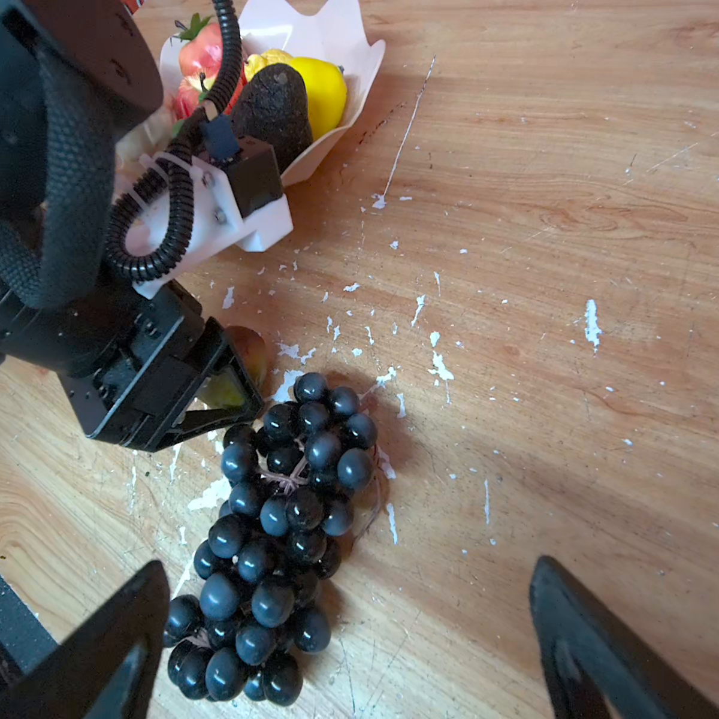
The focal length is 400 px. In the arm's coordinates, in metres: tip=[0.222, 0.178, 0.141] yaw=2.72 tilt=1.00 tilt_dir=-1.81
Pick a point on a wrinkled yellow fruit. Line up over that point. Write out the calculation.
Wrinkled yellow fruit: at (326, 85)
Going straight down, the gripper lands at: (424, 589)
Gap right in the image ≈ -0.041 m
Gap up in the image ≈ 0.316 m
Image right, in the arm's axes = (cos(yaw), sin(yaw)) = (cos(2.72), sin(2.72)) = (-0.912, 0.409)
Image up, in the arm's axes = (-sin(yaw), cos(yaw)) = (-0.409, -0.912)
Move = gap right × image right + gap up × image up = -0.041 × (-0.912, 0.409) + 0.316 × (-0.409, -0.912) = (-0.092, -0.305) m
Target = tip + move = (0.222, 0.178) + (-0.092, -0.305) = (0.130, -0.127) m
Distance to move = √((-0.092)² + (-0.305)²) = 0.319 m
Lined up to begin with (within 0.02 m)? 0.319 ≥ 0.02, so no
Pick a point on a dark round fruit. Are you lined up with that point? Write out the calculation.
Dark round fruit: at (274, 597)
Going straight down, the gripper lands at: (424, 589)
Gap right in the image ≈ -0.058 m
Gap up in the image ≈ -0.004 m
Image right, in the arm's axes = (cos(yaw), sin(yaw)) = (cos(2.72), sin(2.72)) = (-0.912, 0.409)
Image up, in the arm's axes = (-sin(yaw), cos(yaw)) = (-0.409, -0.912)
Move = gap right × image right + gap up × image up = -0.058 × (-0.912, 0.409) + (-0.004) × (-0.409, -0.912) = (0.055, -0.020) m
Target = tip + move = (0.222, 0.178) + (0.055, -0.020) = (0.277, 0.158) m
Distance to move = √(0.055² + (-0.020)²) = 0.059 m
Lined up (within 0.02 m)? 0.059 ≥ 0.02, so no
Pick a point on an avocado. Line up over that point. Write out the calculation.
Avocado: at (270, 113)
Going straight down, the gripper lands at: (424, 589)
Gap right in the image ≈ -0.067 m
Gap up in the image ≈ 0.249 m
Image right, in the arm's axes = (cos(yaw), sin(yaw)) = (cos(2.72), sin(2.72)) = (-0.912, 0.409)
Image up, in the arm's axes = (-sin(yaw), cos(yaw)) = (-0.409, -0.912)
Move = gap right × image right + gap up × image up = -0.067 × (-0.912, 0.409) + 0.249 × (-0.409, -0.912) = (-0.041, -0.254) m
Target = tip + move = (0.222, 0.178) + (-0.041, -0.254) = (0.181, -0.076) m
Distance to move = √((-0.041)² + (-0.254)²) = 0.257 m
Lined up to begin with (within 0.02 m)? 0.257 ≥ 0.02, so no
